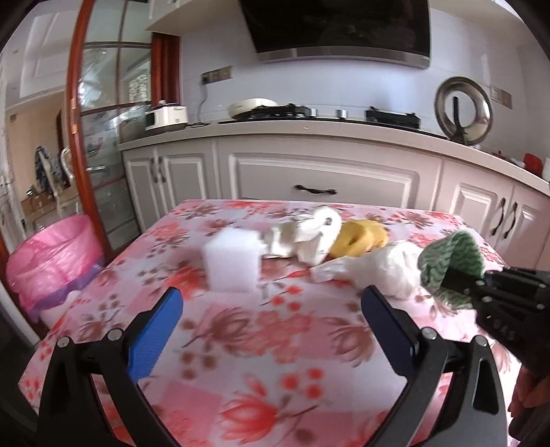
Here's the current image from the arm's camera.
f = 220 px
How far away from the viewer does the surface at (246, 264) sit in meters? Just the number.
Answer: 0.245
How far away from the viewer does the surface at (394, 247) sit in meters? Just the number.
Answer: 0.236
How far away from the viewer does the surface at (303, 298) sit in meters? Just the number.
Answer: 0.253
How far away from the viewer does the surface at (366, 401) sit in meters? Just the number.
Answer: 0.129
